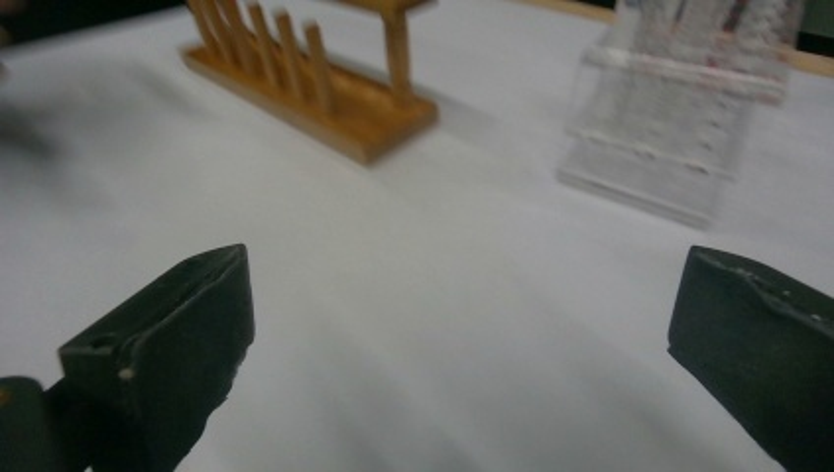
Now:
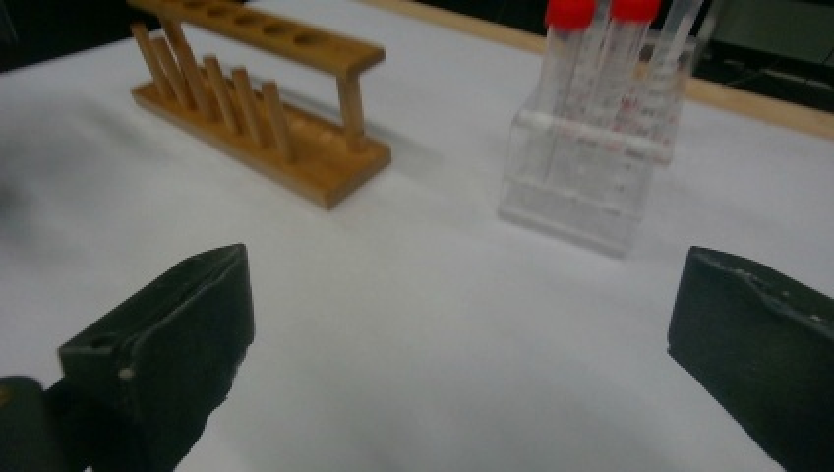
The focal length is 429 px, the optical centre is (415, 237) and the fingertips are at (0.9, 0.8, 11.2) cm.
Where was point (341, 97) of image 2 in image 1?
[387, 42]
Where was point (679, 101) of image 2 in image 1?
[788, 44]
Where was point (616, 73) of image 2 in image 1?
[707, 12]
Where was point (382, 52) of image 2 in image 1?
out of view
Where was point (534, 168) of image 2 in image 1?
[603, 119]
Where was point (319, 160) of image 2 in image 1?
[362, 114]
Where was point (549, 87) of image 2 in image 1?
[625, 26]
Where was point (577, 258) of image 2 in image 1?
[648, 228]
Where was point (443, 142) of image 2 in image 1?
[497, 105]
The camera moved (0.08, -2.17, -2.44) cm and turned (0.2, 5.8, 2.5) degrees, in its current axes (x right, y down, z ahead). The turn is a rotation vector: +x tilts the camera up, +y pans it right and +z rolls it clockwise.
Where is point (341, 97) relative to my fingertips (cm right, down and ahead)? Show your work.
Match in image 1: (387, 42)
Lens distortion: small
Corrected for the turn = (387, 42) rotated by (-0.2, -5.8, -2.5) degrees = (334, 44)
Disparity in y = 44 - 97 = -53 px
Pixels from centre = 44 - 237 = -193 px
Depth = (focal length * move down - pixels from centre * move ahead) / disparity = (429 * (-2.17) - (-193) * (-2.44)) / (-53) = (-930.93 - 470.92) / (-53) = -1401.85 / (-53) = 26.4 cm
Right of the camera = (x - centre x) * depth / focal length = (341 - 415) * 26.4 / 429 = -4.6 cm
Down from the camera = (y - centre y) * depth / focal length = (97 - 237) * 26.4 / 429 = -8.6 cm
Offset = (right, down, depth) - fingertips = (-4.6, -8.6, 26.4) - (0.9, 0.8, 11.2) = (-5.5, -9.4, 15.2) cm
Would the fingertips close on that exact spot? no
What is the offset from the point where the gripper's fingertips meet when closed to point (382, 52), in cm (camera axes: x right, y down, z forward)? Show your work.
Match in image 1: out of view, so can't triangulate
Estimated depth ≈ 25.9 cm
Right of the camera = (x - centre x) * depth / focal length = (382 - 415) * 25.9 / 429 = -2.0 cm
Down from the camera = (y - centre y) * depth / focal length = (52 - 237) * 25.9 / 429 = -11.2 cm
Offset = (right, down, depth) - fingertips = (-2.0, -11.2, 25.9) - (0.9, 0.8, 11.2) = (-2.9, -12.0, 14.7) cm
Would the fingertips close on that exact spot? no
